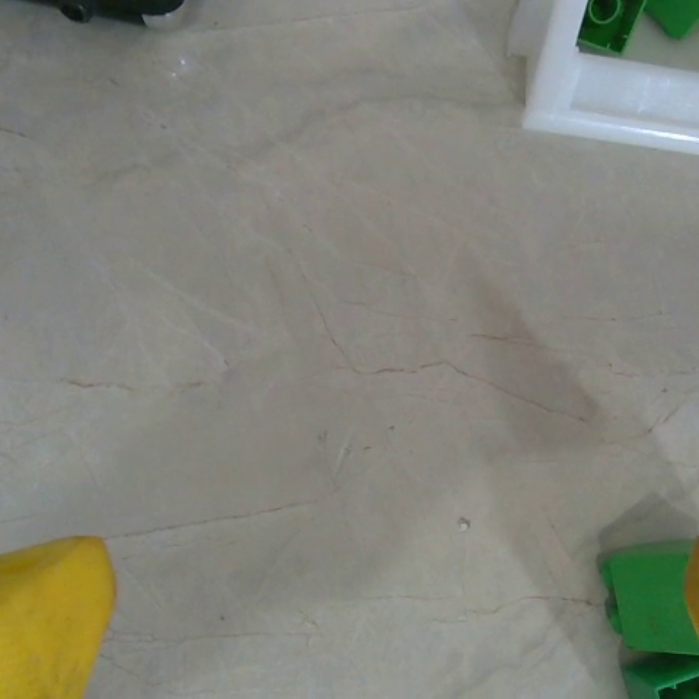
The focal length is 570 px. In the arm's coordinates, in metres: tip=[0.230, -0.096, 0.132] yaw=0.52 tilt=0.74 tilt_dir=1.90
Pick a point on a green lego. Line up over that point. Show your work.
Green lego: pixel (651, 594)
Spot straight below the gripper: (340, 536)
Error right in the image ≈ 0.105 m
Error up in the image ≈ -0.021 m
Image right, in the arm's axes = (cos(yaw), sin(yaw)) = (cos(0.52), sin(0.52)) = (0.868, 0.497)
Image up, in the arm's axes = (-sin(yaw), cos(yaw)) = (-0.497, 0.868)
Move = error right * image right + error up * image up = 0.105 * (0.868, 0.497) + (-0.021) * (-0.497, 0.868) = (0.102, 0.034) m
Target = tip + move = (0.230, -0.096) + (0.102, 0.034) = (0.332, -0.062) m
Length of the move = sqrt(0.102^2 + 0.034^2) = 0.108 m
Lined up before the move (within 0.02 m)? 0.108 >= 0.02, so no
